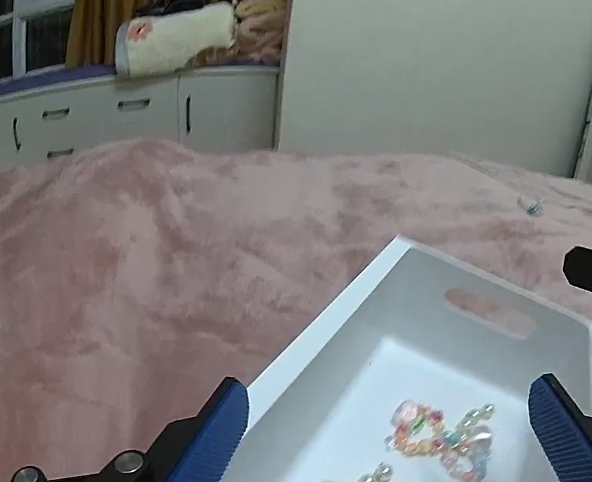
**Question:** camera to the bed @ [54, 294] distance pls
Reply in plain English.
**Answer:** 0.297 m from the camera.

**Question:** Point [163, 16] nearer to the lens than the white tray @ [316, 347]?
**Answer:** No.

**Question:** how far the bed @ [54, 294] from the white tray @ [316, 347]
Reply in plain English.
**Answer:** Close to 0.240 m.

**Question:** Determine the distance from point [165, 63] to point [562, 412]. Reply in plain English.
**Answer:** About 1.495 m.

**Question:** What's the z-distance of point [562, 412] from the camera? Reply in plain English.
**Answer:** Its depth is about 0.076 m.

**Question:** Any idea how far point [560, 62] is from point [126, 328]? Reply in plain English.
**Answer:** I get 1.571 m.

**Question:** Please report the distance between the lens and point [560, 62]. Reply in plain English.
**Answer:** About 1.157 m.

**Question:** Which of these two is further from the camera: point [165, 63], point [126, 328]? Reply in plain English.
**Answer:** Point [165, 63] is further away.

